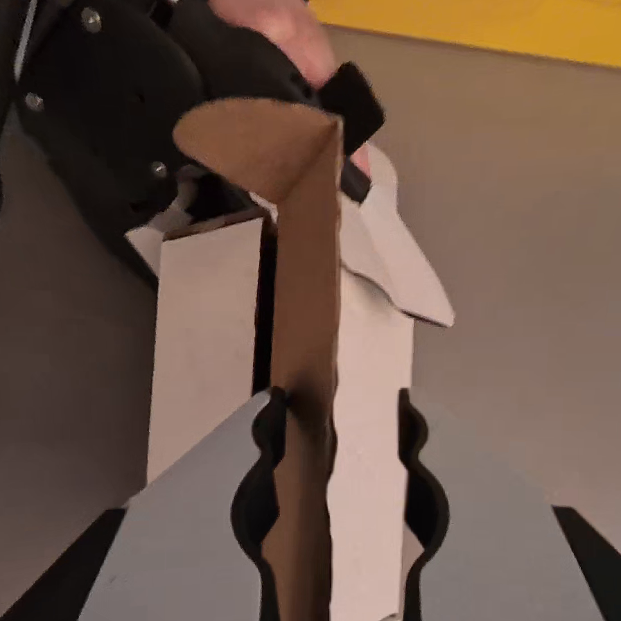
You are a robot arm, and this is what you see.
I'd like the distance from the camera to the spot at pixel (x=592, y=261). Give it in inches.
About 12.8 in from the camera.
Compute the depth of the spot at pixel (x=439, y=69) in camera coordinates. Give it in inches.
About 13.4 in.
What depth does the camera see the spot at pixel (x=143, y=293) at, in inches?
About 11.4 in from the camera.
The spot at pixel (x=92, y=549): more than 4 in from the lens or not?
No
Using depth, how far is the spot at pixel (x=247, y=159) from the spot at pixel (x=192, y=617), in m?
I get 0.129 m.
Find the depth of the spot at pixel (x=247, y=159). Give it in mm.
Its depth is about 171 mm.
